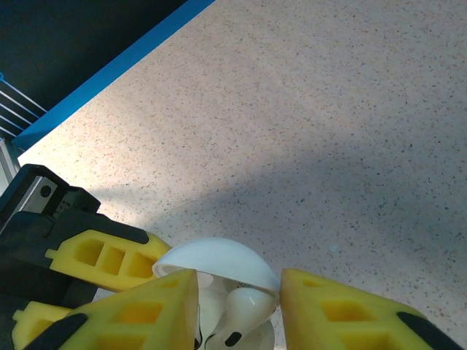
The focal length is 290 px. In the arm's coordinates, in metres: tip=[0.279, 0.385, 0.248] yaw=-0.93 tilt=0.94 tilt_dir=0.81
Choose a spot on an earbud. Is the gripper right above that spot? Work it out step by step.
Earbud: pixel (252, 310)
Where the gripper would land: (240, 284)
Offset right in the picture ≈ 0.002 m
Offset up in the picture ≈ -0.008 m
Picture right, in the arm's axes = (cos(yaw), sin(yaw)) = (cos(-0.93), sin(-0.93)) = (0.598, -0.802)
Picture up, in the arm's axes = (-sin(yaw), cos(yaw)) = (0.802, 0.598)
Move = offset right · picture right + offset up · picture up = 0.002 · (0.598, -0.802) + (-0.008) · (0.802, 0.598) = (-0.005, -0.006) m
Target = tip + move = (0.279, 0.385) + (-0.005, -0.006) = (0.274, 0.379) m
Length of the move = √((-0.005)² + (-0.006)²) = 0.008 m
Lined up (within 0.02 m)? 0.008 < 0.02, so yes
